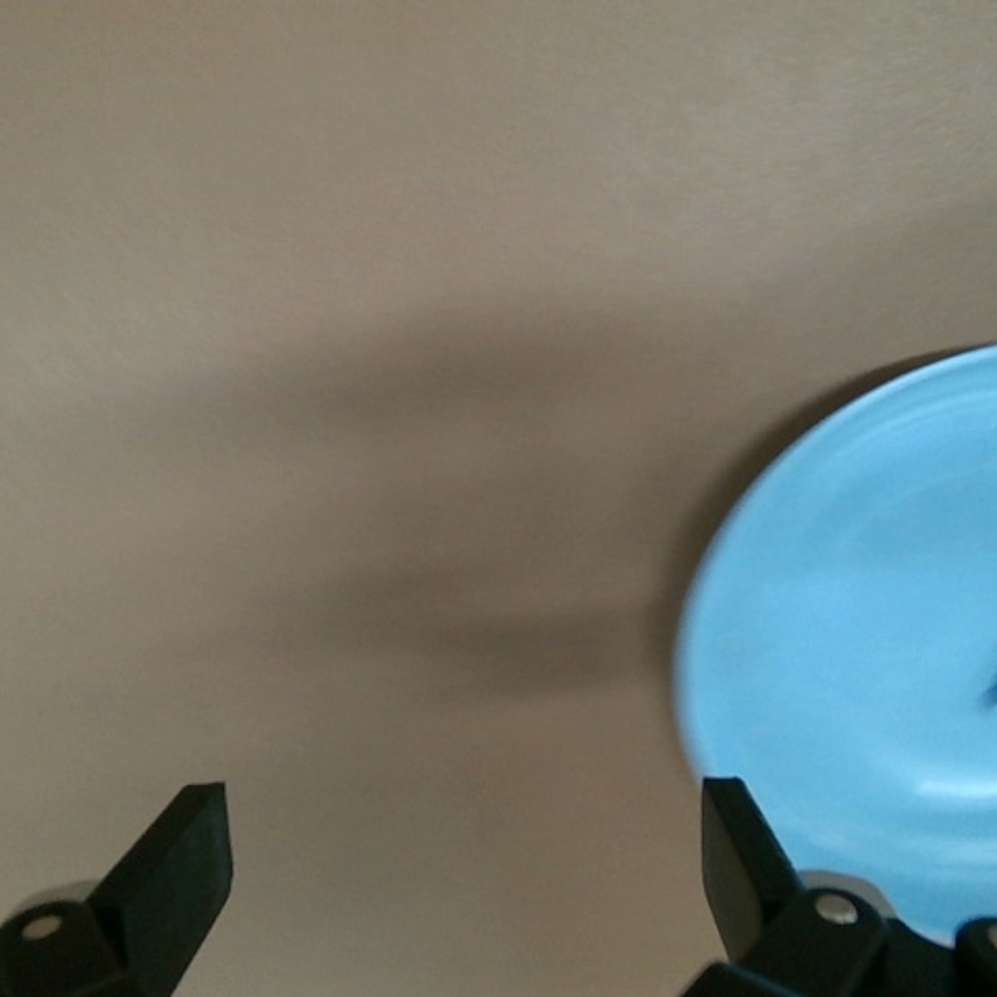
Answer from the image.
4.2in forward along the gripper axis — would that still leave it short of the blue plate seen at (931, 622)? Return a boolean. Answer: false
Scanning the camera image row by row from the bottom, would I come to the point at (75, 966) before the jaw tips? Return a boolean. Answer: True.
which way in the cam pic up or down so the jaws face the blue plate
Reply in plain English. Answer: In image space, the end effector points at the blue plate after moving up.
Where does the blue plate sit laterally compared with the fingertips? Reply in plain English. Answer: The left-right offset of the blue plate with respect to the end effector is 5.5in to the right.
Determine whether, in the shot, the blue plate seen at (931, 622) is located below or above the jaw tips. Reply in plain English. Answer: In the shot, the blue plate seen at (931, 622) is above the jaw tips.
